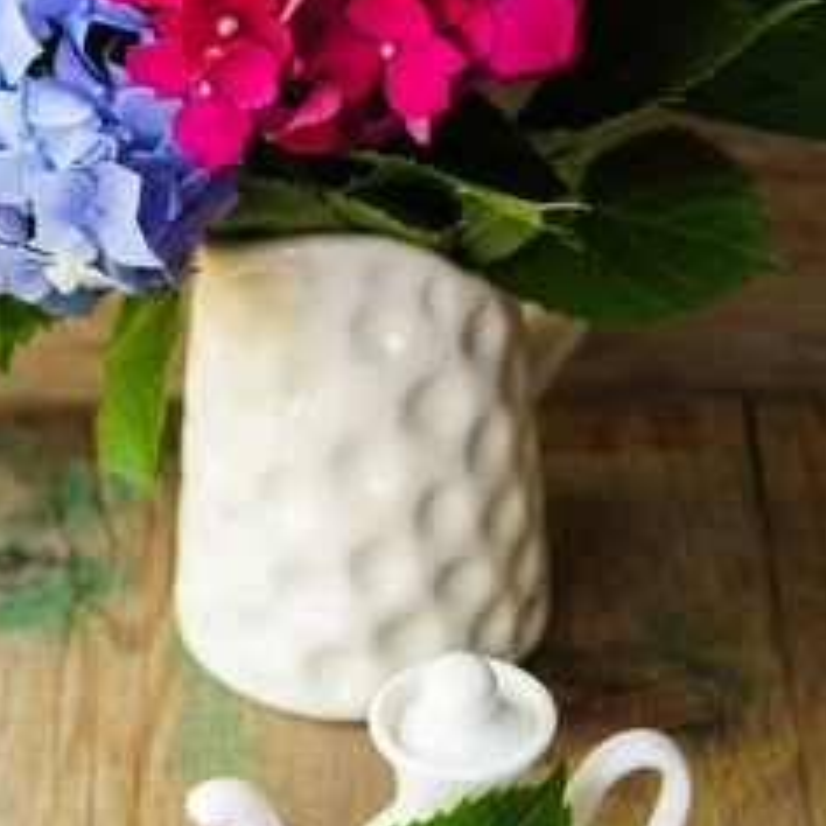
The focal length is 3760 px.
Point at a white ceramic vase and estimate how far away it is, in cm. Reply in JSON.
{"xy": [358, 467], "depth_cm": 95.0}
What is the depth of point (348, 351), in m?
0.93
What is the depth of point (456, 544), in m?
0.97
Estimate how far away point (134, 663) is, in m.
1.02
